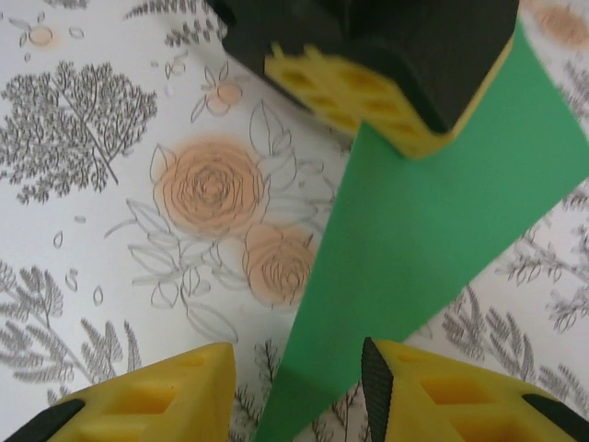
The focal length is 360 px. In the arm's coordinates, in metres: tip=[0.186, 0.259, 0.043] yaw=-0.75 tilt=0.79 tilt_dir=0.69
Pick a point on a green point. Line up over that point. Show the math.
Green point: pixel (414, 221)
Where the gripper would land: (292, 356)
Offset right in the picture ≈ 0.043 m
Offset up in the picture ≈ 0.044 m
Picture right, in the arm's axes = (cos(yaw), sin(yaw)) = (cos(-0.75), sin(-0.75)) = (0.732, -0.682)
Picture up, in the arm's axes = (-sin(yaw), cos(yaw)) = (0.682, 0.732)
Move = offset right × picture right + offset up × picture up = 0.043 × (0.732, -0.682) + 0.044 × (0.682, 0.732) = (0.061, 0.003) m
Target = tip + move = (0.186, 0.259) + (0.061, 0.003) = (0.247, 0.262) m
Length of the move = √(0.061² + 0.003²) = 0.061 m
Lined up to begin with (within 0.02 m)? 0.061 ≥ 0.02, so no
